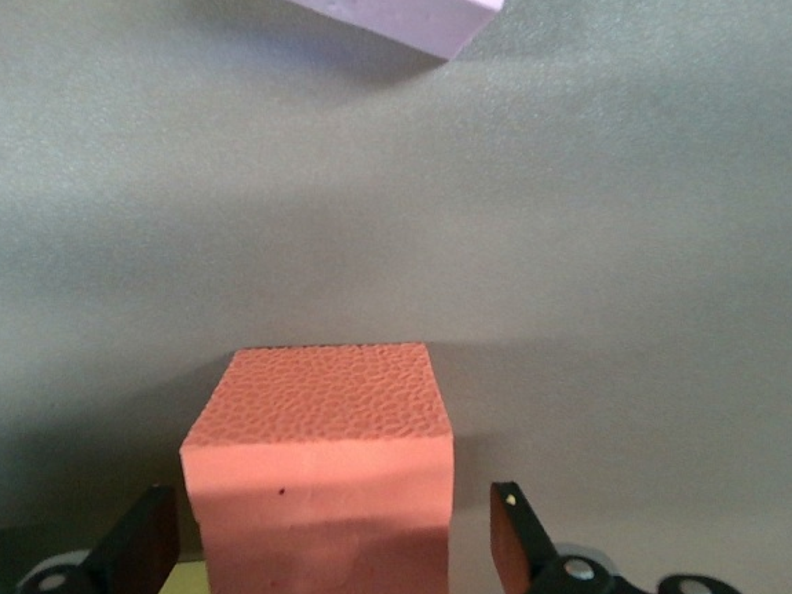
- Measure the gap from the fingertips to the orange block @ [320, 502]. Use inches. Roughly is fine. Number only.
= 2
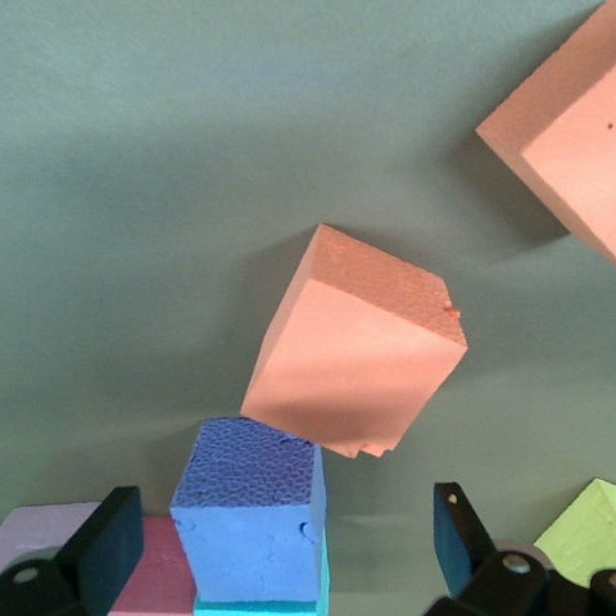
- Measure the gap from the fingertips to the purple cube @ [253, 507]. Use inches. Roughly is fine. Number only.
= 2
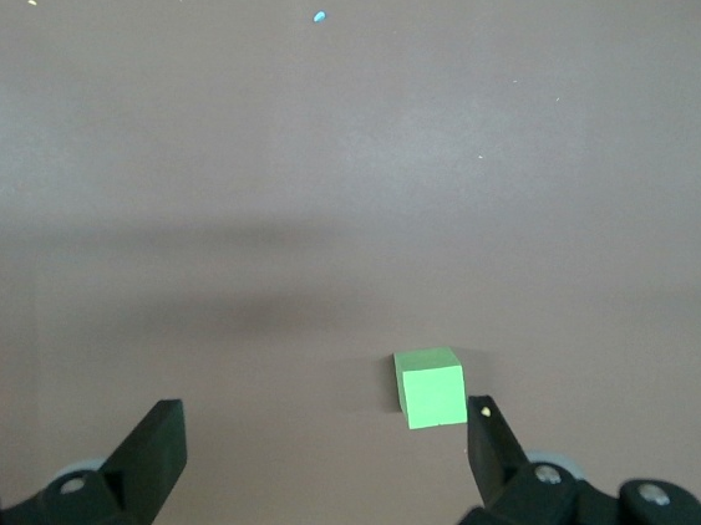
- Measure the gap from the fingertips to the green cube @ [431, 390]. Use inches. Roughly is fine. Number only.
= 13
